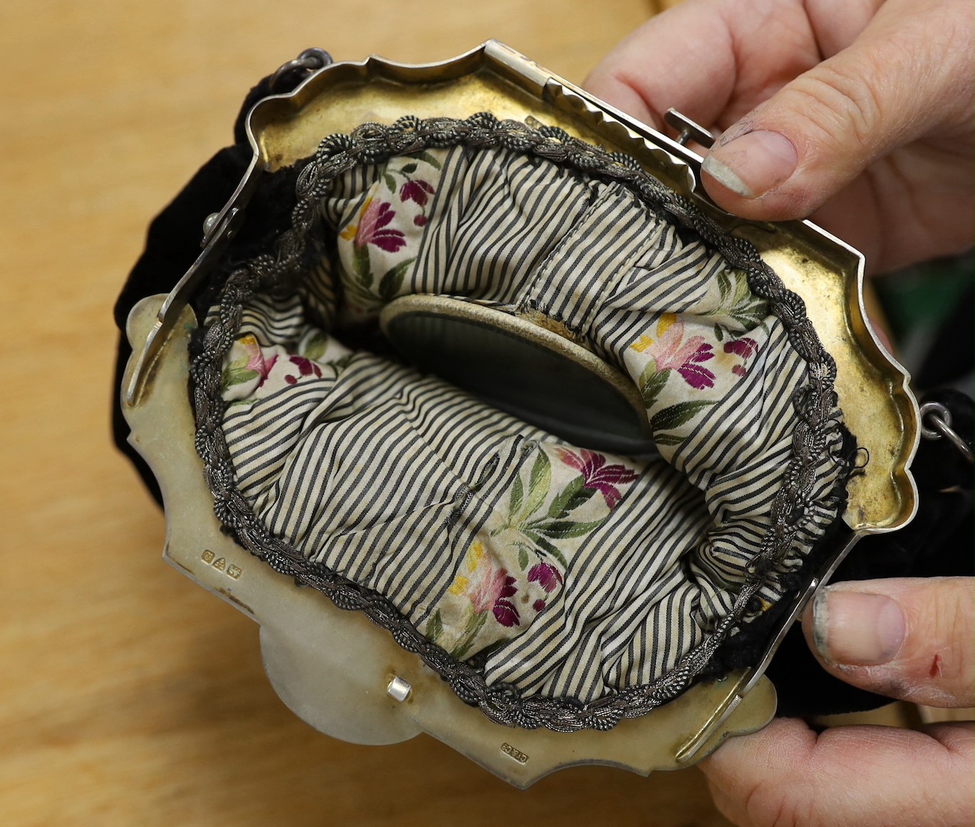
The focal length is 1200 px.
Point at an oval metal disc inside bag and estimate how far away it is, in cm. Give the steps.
Pixel: (522, 370)
Opposite edges: (385, 307), (651, 432)
Span in pixels = sqrt((651 - 385)**2 + (432 - 307)**2) = 294 px
True span ~ 4.9 cm
Distance = focal length * true span / span in pixels = 1200 * 4.9 / 294 = 20.0 cm
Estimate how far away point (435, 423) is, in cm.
19.3
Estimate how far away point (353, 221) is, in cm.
19.1
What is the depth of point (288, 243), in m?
0.191
